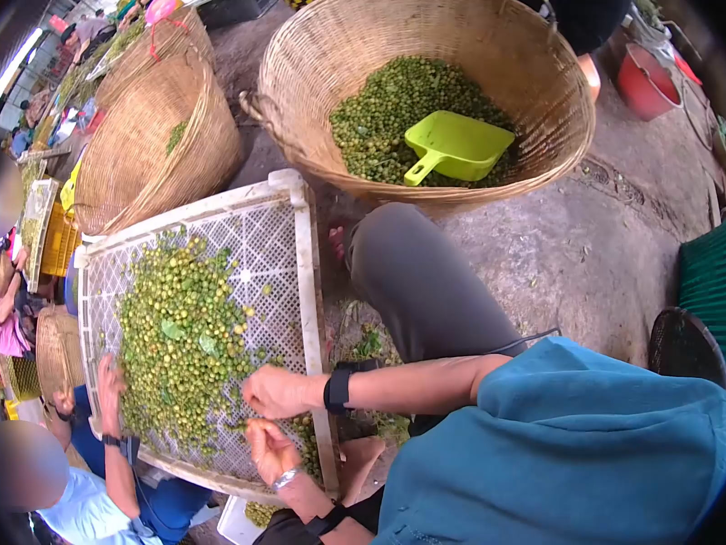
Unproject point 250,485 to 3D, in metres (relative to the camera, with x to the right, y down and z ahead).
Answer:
(-0.218, 0.422, 0.399)

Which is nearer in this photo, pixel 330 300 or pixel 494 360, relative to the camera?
pixel 494 360

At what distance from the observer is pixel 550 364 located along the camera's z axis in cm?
18.6

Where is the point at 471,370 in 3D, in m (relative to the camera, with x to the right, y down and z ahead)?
(0.114, 0.102, 0.264)

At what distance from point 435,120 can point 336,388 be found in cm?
68.3

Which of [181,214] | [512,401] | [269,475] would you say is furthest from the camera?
[181,214]

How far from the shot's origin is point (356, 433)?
0.67 metres

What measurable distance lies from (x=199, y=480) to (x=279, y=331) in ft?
1.29

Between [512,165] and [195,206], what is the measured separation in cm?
71.5

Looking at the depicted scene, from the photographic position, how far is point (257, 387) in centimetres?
32.3

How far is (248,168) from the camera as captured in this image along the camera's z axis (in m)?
0.85

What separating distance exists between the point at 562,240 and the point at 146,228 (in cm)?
108.6

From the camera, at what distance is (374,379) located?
300 millimetres

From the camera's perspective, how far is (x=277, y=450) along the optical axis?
34.7 cm

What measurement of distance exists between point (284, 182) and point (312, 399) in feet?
1.03

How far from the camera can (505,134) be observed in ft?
1.92

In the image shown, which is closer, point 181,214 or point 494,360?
point 494,360

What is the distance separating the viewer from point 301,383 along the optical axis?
1.049 ft

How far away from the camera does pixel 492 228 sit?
0.70 m

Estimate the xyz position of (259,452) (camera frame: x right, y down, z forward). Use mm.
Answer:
(-143, 254, 314)

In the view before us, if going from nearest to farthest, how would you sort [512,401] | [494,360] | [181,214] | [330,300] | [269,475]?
[512,401] < [494,360] < [269,475] < [181,214] < [330,300]

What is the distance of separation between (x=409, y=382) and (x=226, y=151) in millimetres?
736

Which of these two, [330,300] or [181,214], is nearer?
[181,214]
